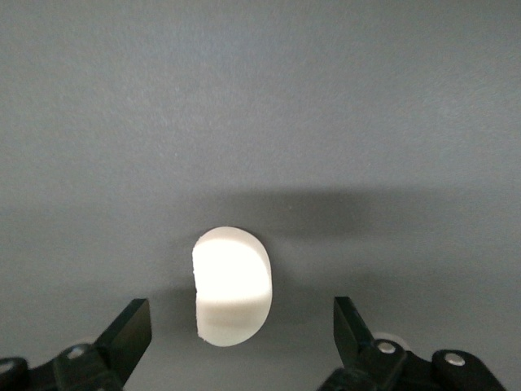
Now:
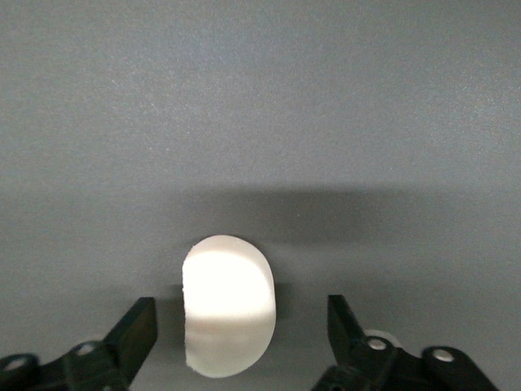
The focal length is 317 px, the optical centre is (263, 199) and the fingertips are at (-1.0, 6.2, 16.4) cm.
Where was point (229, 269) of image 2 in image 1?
[231, 254]
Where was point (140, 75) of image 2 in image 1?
[150, 92]
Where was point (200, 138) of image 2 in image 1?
[203, 143]
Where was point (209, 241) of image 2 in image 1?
[214, 231]
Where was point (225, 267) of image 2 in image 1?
[229, 253]
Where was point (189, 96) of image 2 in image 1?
[192, 108]
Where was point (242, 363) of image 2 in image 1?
[245, 335]
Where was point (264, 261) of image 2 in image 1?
[262, 249]
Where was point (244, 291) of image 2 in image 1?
[245, 273]
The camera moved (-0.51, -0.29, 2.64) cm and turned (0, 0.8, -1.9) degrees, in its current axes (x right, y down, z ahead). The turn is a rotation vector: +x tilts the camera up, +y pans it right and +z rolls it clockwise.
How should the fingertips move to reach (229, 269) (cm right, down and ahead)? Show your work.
Match in image 1: (231, 254)
Lens distortion: small
Without the rotation = (231, 254) rotated by (0, -0.8, 1.9) degrees = (225, 253)
Disparity in y = 253 - 269 = -16 px
Pixels from centre = 253 - 199 = 54 px
Depth = (focal length × move down - pixels from centre × move ahead) / disparity = (317 × (-0.29) - 54 × 2.64) / (-16) = (-91.93 - 142.56) / (-16) = -234.49 / (-16) = 14.7 cm
Right of the camera = (x - centre x) × depth / focal length = (229 - 263) × 14.7 / 317 = -1.6 cm
Down from the camera = (y - centre y) × depth / focal length = (269 - 199) × 14.7 / 317 = 3.2 cm
Offset = (right, down, depth) - fingertips = (-1.6, 3.2, 14.7) - (-1.0, 6.2, 16.4) = (-0.6, -3.0, -1.7) cm
If I closed now, would that point be between the fingertips? no
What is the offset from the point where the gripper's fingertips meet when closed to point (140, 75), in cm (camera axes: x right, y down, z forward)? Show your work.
Match in image 1: (150, 92)
Lens distortion: small
Without the rotation = (150, 92) rotated by (0, -0.8, 1.9) degrees = (149, 88)
Disparity in y = 88 - 75 = 13 px
Pixels from centre = 88 - 199 = -111 px
Depth = (focal length × move down - pixels from centre × move ahead) / disparity = (317 × (-0.29) - (-111) × 2.64) / 13 = (-91.93 - (-293.04)) / 13 = 201.11 / 13 = 15.5 cm
Right of the camera = (x - centre x) × depth / focal length = (140 - 263) × 15.5 / 317 = -6.0 cm
Down from the camera = (y - centre y) × depth / focal length = (75 - 199) × 15.5 / 317 = -6.1 cm
Offset = (right, down, depth) - fingertips = (-6.0, -6.1, 15.5) - (-1.0, 6.2, 16.4) = (-5.0, -12.3, -0.9) cm
If I closed now, would that point be between the fingertips? no
